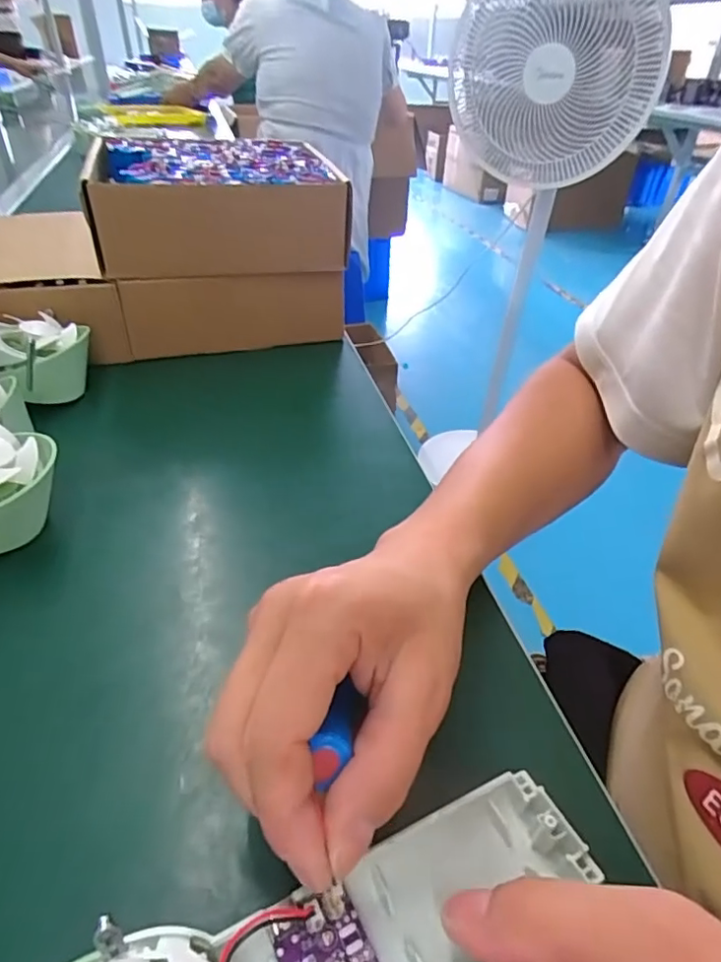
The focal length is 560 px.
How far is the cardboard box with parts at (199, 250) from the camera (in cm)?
52.2
